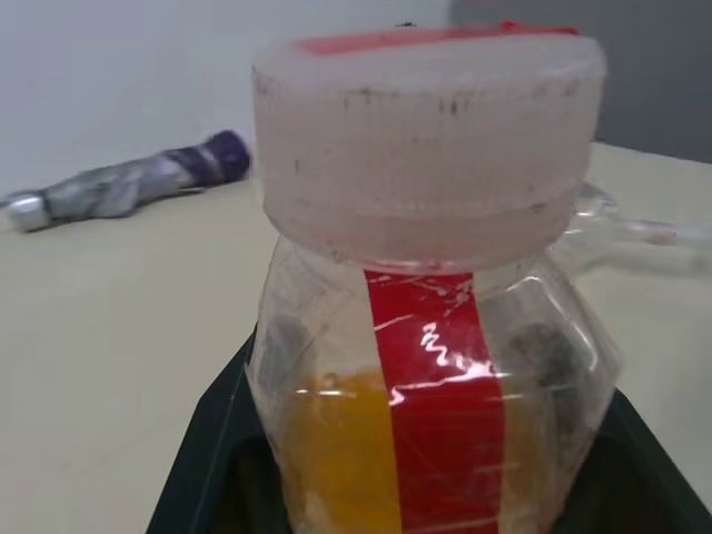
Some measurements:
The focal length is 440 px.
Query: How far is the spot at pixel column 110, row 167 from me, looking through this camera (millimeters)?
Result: 444mm.
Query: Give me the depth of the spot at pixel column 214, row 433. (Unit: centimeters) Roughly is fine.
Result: 6cm.
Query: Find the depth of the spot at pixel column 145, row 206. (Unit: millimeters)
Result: 461mm.
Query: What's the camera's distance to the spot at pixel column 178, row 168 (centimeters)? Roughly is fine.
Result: 47cm.
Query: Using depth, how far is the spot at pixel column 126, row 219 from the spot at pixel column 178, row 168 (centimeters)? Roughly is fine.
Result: 8cm.
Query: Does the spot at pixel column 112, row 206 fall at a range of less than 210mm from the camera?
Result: No.
